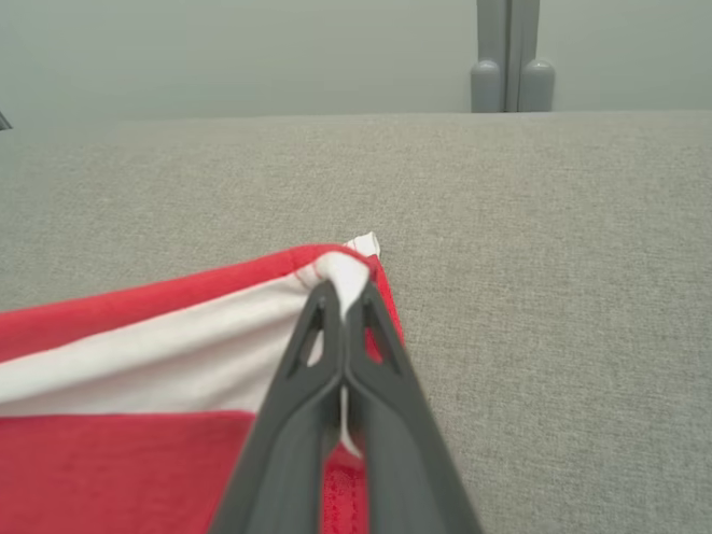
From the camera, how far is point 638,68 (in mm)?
659

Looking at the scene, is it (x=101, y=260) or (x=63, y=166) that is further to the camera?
(x=63, y=166)

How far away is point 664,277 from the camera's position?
0.889 feet

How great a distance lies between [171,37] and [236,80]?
0.383ft

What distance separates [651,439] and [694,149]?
0.695ft

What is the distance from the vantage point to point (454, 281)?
0.29 m

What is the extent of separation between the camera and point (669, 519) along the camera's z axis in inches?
7.94

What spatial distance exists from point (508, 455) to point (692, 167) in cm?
22.2

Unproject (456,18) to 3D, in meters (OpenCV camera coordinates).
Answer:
(0.128, -0.316, 0.674)

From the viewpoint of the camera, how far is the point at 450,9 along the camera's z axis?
2.187 feet

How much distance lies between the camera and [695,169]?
1.072 feet

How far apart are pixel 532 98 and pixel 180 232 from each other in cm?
54.2

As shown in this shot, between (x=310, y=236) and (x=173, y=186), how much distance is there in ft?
0.46

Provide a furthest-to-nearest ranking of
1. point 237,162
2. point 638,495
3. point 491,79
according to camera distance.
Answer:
point 491,79 → point 237,162 → point 638,495

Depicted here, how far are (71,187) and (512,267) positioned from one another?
35.7 centimetres

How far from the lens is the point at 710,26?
600 mm

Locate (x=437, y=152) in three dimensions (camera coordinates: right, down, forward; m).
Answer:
(0.058, -0.082, 0.380)

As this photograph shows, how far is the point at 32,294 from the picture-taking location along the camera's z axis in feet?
1.12

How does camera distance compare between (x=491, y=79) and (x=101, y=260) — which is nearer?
(x=101, y=260)

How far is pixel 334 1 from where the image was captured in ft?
2.28

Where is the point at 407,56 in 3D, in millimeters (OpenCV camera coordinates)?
(71, -290, 728)

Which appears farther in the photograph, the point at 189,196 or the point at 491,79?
the point at 491,79

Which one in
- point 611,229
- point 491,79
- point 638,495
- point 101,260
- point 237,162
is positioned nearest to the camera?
point 638,495
